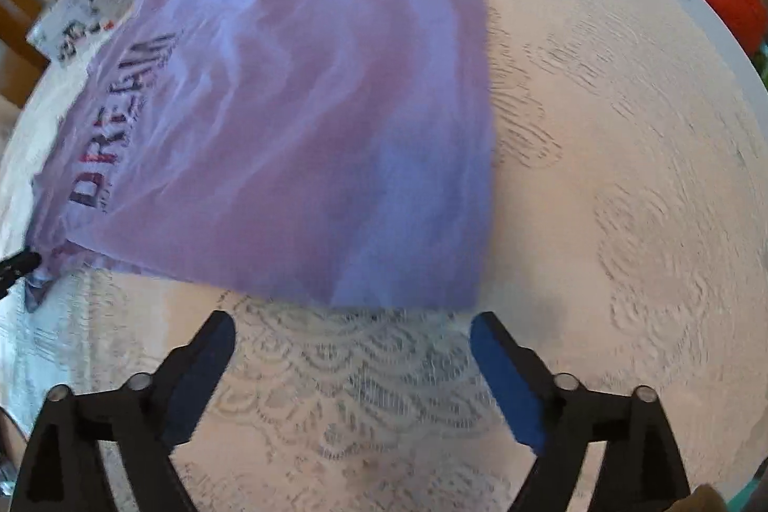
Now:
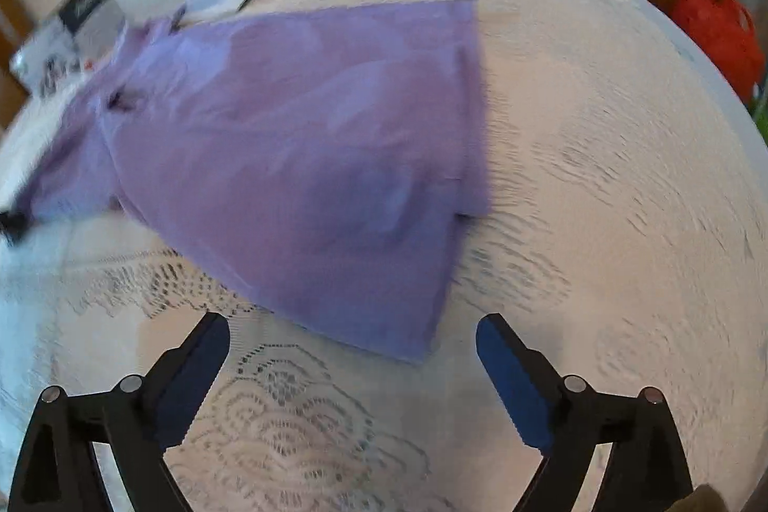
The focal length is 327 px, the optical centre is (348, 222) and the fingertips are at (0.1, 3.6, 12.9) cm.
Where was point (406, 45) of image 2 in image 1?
out of view
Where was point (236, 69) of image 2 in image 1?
[261, 3]
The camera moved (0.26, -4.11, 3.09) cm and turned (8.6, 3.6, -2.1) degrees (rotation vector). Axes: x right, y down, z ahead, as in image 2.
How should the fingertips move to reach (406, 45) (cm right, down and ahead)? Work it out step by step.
In image 1: out of view, so can't triangulate
Depth by eye ≈ 22.7 cm
Right of the camera ≈ 4.6 cm
Down from the camera ≈ -14.0 cm
From the fingertips = (right, down, depth) - fingertips = (4.6, -14.0, 22.7) - (0.1, 3.6, 12.9) = (4.5, -17.6, 9.8) cm
Between the fingers? no
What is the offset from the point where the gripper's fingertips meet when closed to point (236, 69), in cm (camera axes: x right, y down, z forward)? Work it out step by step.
In image 1: (261, 3)
Lens distortion: too large to triangulate
Depth by eye ≈ 25.3 cm
Right of the camera ≈ -9.9 cm
Down from the camera ≈ -13.6 cm
From the fingertips = (right, down, depth) - fingertips = (-9.9, -13.6, 25.3) - (0.1, 3.6, 12.9) = (-10.0, -17.2, 12.4) cm
Between the fingers? no
